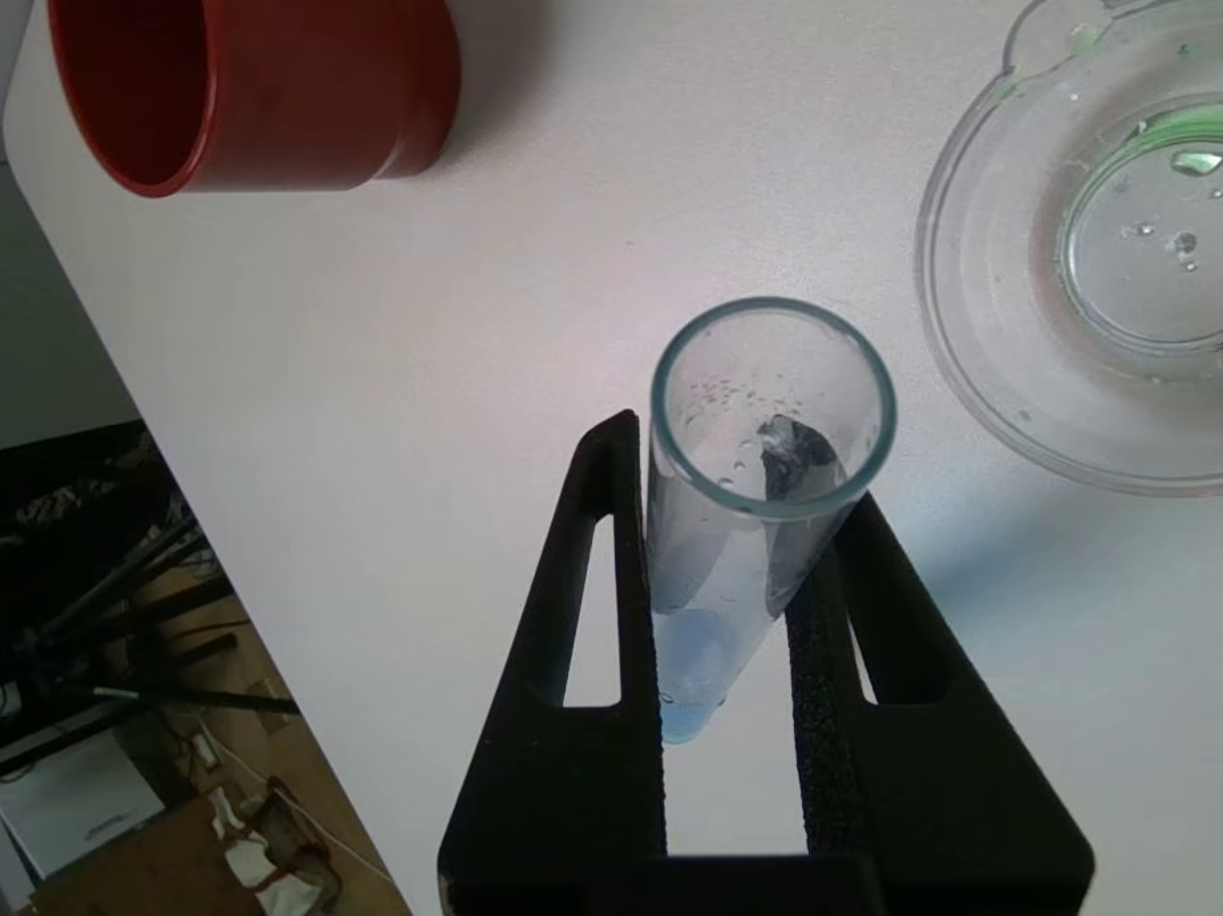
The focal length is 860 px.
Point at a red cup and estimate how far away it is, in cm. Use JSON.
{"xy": [235, 94], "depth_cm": 21.3}
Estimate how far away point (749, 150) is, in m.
0.23
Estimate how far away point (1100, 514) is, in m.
0.20
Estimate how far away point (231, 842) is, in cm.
206.6
